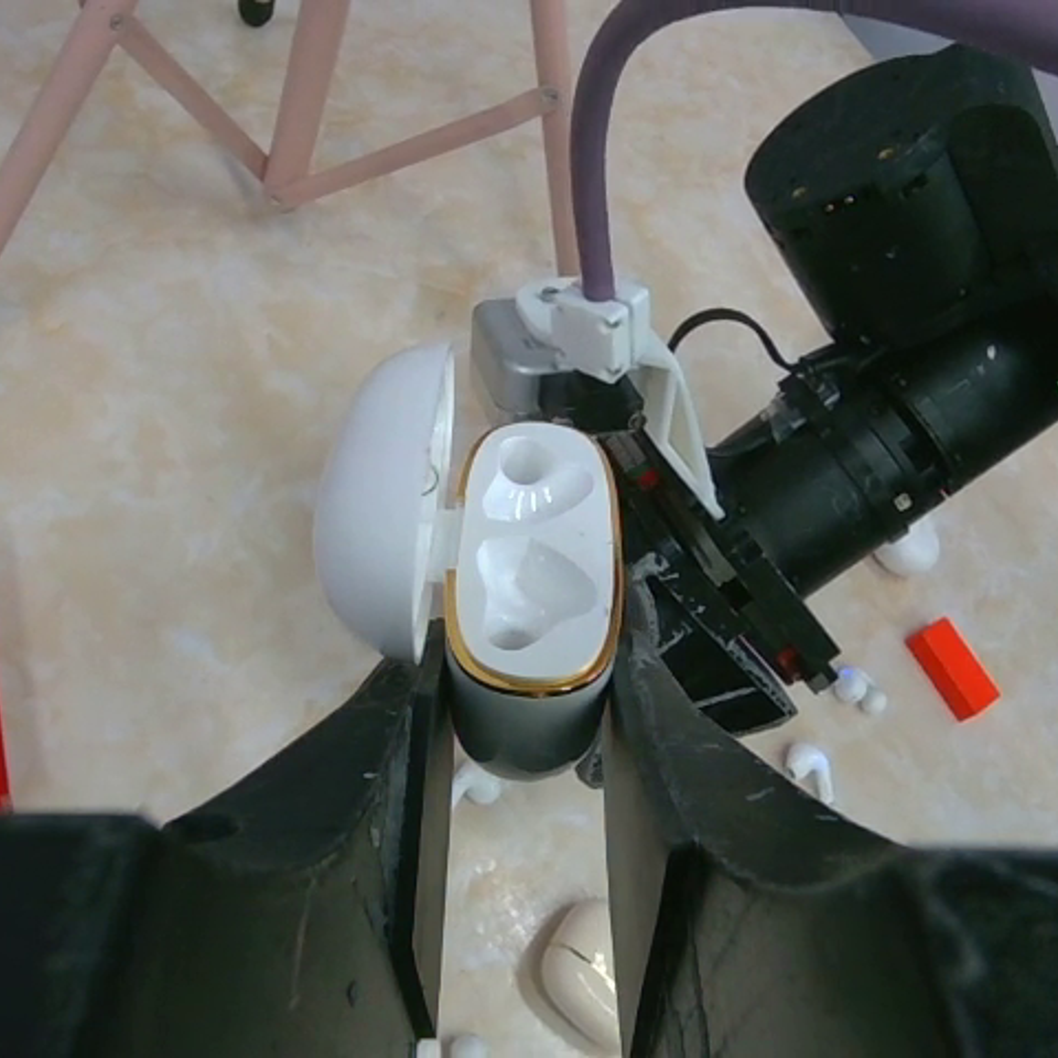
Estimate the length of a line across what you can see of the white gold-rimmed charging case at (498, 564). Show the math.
Real size ≈ 4.7 cm
Edges: (350, 411), (608, 677)
Size in pixels = √((608 - 350)² + (677 - 411)²) = 371 px
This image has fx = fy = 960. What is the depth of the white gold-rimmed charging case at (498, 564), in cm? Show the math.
Distance = focal length · real size / size in pixels = 960 · 4.7 / 371 = 12.2 cm
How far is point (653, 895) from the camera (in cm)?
7.9
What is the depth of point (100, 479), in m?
0.386
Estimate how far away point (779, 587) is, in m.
0.278
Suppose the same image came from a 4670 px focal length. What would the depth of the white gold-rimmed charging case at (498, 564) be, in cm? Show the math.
Distance = focal length · real size / size in pixels = 4670 · 4.7 / 371 = 59.2 cm
